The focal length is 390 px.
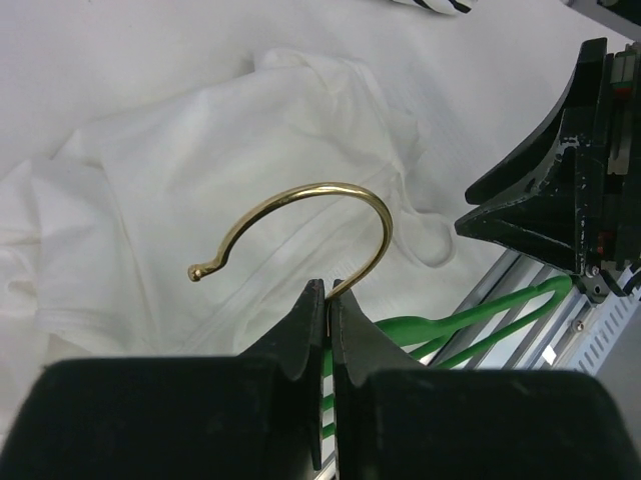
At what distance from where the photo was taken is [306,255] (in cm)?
25.2

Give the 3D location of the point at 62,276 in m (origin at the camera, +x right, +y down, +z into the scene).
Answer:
(-0.125, 0.017, 0.185)

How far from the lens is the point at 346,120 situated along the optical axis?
0.842 ft

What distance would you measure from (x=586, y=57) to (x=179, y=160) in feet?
0.684

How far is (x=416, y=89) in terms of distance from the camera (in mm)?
312

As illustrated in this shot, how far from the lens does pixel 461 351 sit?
0.312 metres

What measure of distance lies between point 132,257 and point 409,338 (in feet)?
0.476

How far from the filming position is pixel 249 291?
237 millimetres

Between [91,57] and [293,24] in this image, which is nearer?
[91,57]

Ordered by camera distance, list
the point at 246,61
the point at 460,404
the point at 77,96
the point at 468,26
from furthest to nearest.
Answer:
the point at 468,26
the point at 246,61
the point at 77,96
the point at 460,404

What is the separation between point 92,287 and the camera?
0.190 meters

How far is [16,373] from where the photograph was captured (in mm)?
198

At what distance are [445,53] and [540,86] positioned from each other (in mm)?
116

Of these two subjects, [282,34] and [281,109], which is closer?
[281,109]

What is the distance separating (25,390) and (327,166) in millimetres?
204

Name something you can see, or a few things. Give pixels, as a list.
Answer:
- hanger (481, 312)
- brass hook (309, 192)

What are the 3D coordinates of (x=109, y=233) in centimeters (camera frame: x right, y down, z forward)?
(-10.9, -0.4, 19.6)

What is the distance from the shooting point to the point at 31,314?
0.201m
